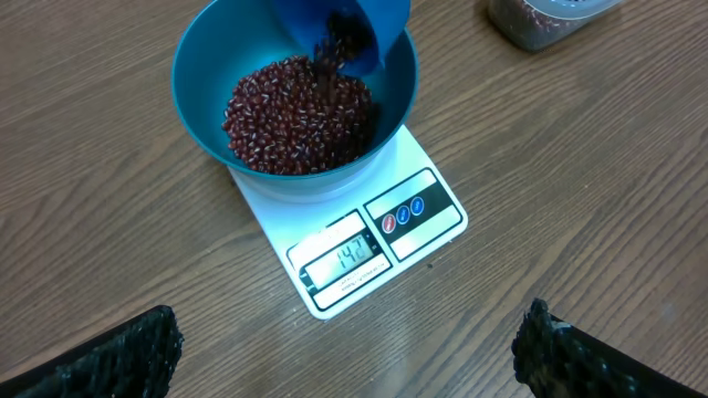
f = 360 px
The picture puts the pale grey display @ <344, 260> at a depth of 11.3 inches.
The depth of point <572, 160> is 13.4 inches.
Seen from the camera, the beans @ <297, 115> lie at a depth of 11.0 inches.
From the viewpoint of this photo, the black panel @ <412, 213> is 11.9 inches away.
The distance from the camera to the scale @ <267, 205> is 11.7 inches.
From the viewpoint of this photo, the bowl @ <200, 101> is 10.4 inches away.
